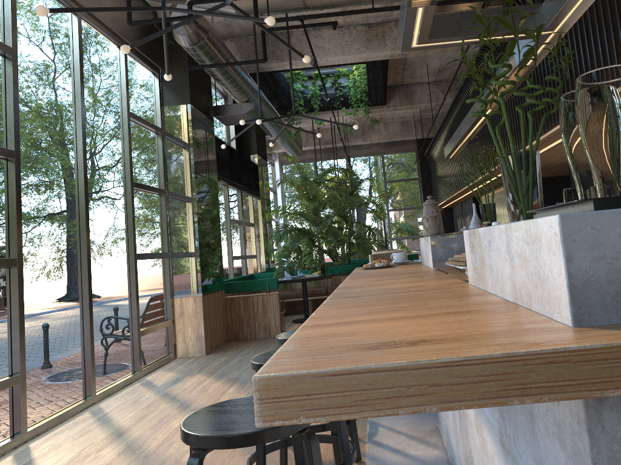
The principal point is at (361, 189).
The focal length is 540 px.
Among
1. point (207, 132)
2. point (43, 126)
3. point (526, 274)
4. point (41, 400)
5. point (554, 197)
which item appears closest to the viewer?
point (526, 274)

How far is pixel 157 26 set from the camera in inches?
221

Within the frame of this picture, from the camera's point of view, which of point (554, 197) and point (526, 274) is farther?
point (554, 197)

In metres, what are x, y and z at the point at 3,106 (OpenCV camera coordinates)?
(-2.73, -0.63, 4.11)

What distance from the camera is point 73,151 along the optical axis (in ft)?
16.5

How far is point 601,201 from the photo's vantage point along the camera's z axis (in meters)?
0.74

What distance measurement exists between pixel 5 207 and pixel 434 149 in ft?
33.8

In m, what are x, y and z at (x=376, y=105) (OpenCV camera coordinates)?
(0.31, -1.74, 11.13)

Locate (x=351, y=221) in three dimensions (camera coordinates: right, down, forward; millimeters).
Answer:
(-227, 696, 11766)

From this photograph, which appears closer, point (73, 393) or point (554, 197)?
point (73, 393)

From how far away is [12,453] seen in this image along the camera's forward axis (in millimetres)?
3695

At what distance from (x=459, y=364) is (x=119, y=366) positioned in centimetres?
576

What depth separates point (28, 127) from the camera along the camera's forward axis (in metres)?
4.38

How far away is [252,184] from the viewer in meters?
11.1

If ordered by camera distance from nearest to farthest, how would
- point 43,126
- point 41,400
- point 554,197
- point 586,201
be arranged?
point 586,201
point 41,400
point 43,126
point 554,197

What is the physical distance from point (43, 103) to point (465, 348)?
4.99 meters

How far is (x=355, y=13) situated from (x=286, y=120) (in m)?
6.69

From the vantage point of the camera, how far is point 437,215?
2.85 meters

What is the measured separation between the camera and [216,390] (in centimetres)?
494

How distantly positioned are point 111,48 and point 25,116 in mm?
1891

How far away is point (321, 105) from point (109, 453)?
8.13 meters

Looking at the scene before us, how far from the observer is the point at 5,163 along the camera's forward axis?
4.07 metres
